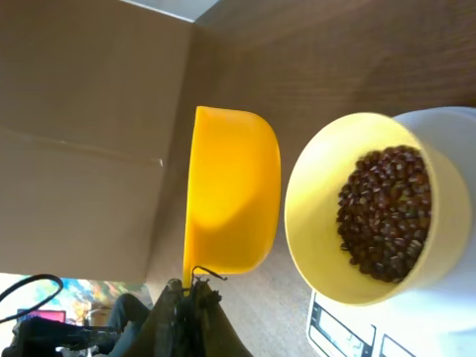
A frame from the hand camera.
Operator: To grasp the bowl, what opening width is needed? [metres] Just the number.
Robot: 0.115
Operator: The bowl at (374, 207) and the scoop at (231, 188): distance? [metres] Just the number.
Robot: 0.166
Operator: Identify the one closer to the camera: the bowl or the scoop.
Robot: scoop
